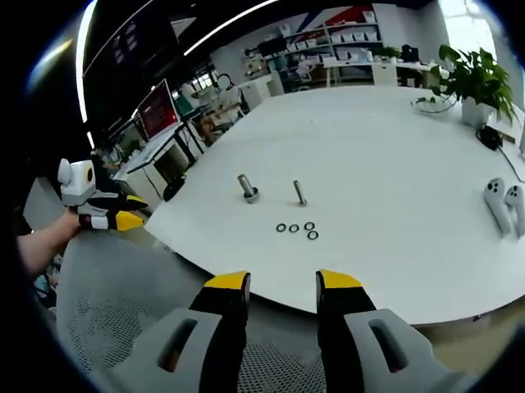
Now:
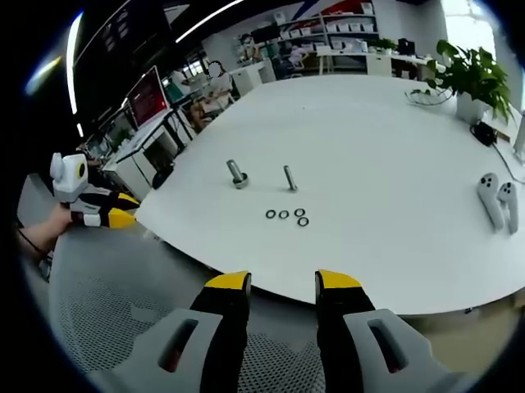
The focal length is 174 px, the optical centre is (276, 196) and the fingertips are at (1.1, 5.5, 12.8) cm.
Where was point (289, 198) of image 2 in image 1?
[299, 212]
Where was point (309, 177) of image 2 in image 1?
[319, 191]
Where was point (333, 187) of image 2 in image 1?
[342, 200]
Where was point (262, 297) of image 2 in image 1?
[270, 308]
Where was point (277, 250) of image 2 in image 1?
[287, 262]
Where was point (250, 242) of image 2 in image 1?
[260, 255]
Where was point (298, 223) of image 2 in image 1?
[308, 237]
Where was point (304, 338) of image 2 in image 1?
[311, 348]
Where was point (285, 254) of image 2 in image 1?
[294, 266]
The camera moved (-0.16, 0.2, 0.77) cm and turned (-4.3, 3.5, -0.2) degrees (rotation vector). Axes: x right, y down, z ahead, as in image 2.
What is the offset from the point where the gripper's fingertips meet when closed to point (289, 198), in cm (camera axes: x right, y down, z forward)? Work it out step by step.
Match in image 1: (299, 212)
Lens distortion: small
With the camera's turn undone = (299, 212) rotated by (4.3, -3.5, 0.2) degrees = (288, 199)
Parallax in x = 288 - 289 = -1 px, too small to triangulate
Depth ~ 32.8 cm
Right of the camera ~ 2.6 cm
Down from the camera ~ 0.4 cm
Offset = (right, down, depth) - fingertips = (2.6, 0.4, 32.8) - (1.1, 5.5, 12.8) = (1.5, -5.1, 20.0) cm
Is that point where the fingertips would close? no
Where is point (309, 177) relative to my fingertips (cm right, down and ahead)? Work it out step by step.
Match in image 1: (319, 191)
Lens distortion: small
With the camera's turn undone = (319, 191) rotated by (4.3, -3.5, 0.2) degrees = (308, 178)
Parallax in x = 308 - 309 = -1 px, too small to triangulate
Depth ~ 34.9 cm
Right of the camera ~ 6.9 cm
Down from the camera ~ -3.9 cm
Offset = (right, down, depth) - fingertips = (6.9, -3.9, 34.9) - (1.1, 5.5, 12.8) = (5.8, -9.4, 22.1) cm
Is that point where the fingertips would close? no
